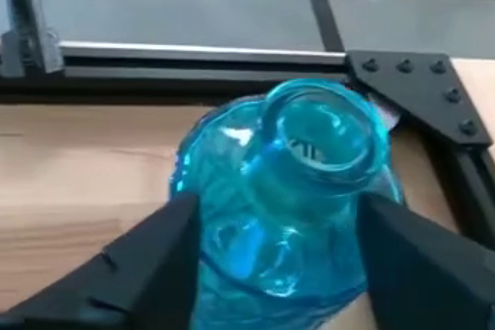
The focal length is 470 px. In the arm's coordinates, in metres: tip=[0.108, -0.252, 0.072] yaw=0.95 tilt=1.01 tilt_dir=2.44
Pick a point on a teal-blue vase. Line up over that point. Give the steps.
Teal-blue vase: at (288, 196)
Where the gripper would land: (282, 210)
Offset right in the picture ≈ 0.000 m
Offset up in the picture ≈ -0.001 m
Picture right, in the arm's axes = (cos(yaw), sin(yaw)) = (cos(0.95), sin(0.95)) = (0.582, 0.813)
Picture up, in the arm's axes = (-sin(yaw), cos(yaw)) = (-0.813, 0.582)
Move = offset right * picture right + offset up * picture up = 0.000 * (0.582, 0.813) + (-0.001) * (-0.813, 0.582) = (0.001, -0.001) m
Target = tip + move = (0.108, -0.252) + (0.001, -0.001) = (0.109, -0.253) m
Distance to move = sqrt(0.001^2 + (-0.001)^2) = 0.001 m
Lined up before moving (within 0.02 m)? 0.001 < 0.02, so yes
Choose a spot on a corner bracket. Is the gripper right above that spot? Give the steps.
Corner bracket: at (425, 87)
Where the gripper would land: (282, 210)
Offset right in the picture ≈ 0.096 m
Offset up in the picture ≈ 0.113 m
Picture right, in the arm's axes = (cos(yaw), sin(yaw)) = (cos(0.95), sin(0.95)) = (0.582, 0.813)
Picture up, in the arm's axes = (-sin(yaw), cos(yaw)) = (-0.813, 0.582)
Move = offset right * picture right + offset up * picture up = 0.096 * (0.582, 0.813) + 0.113 * (-0.813, 0.582) = (-0.036, 0.144) m
Target = tip + move = (0.108, -0.252) + (-0.036, 0.144) = (0.072, -0.108) m
Distance to move = sqrt((-0.036)^2 + 0.144^2) = 0.148 m
Lined up (within 0.02 m)? 0.148 >= 0.02, so no
